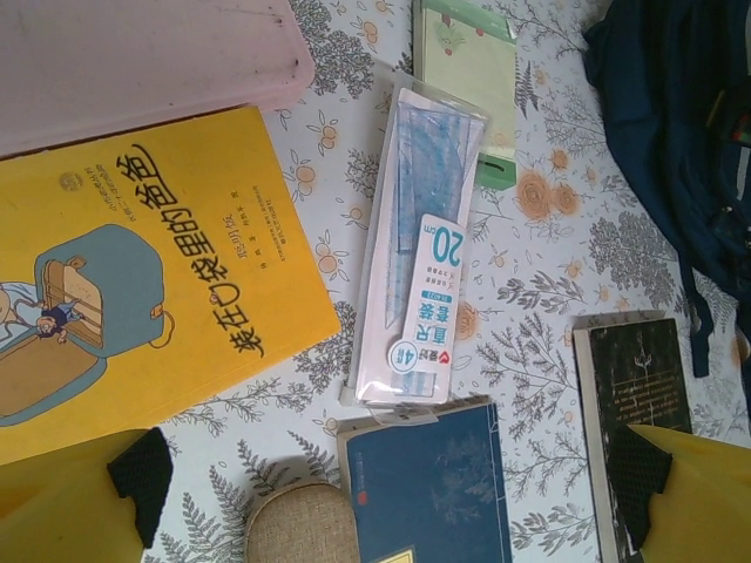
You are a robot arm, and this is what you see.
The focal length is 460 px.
Pushed sideways the long way to the frame's border, which border does the yellow book hit, right or left? right
Considering only the green notepad and the yellow book, is the yellow book in the foreground or the background? the foreground
To slide the yellow book to the nearest side edge of the photo, which way should it move, right or left? left
If a printed copy of the photo were rotated by 180 degrees once, where would the pink case near (141, 59) be, left or right? right
For the slowest grab of the pink case near (141, 59), should the gripper parked at the right or left edge of the picture be used? right
A helper must lay a rope straight from the camera to one object. Which requires the shortest rope, the yellow book or the green notepad? the yellow book
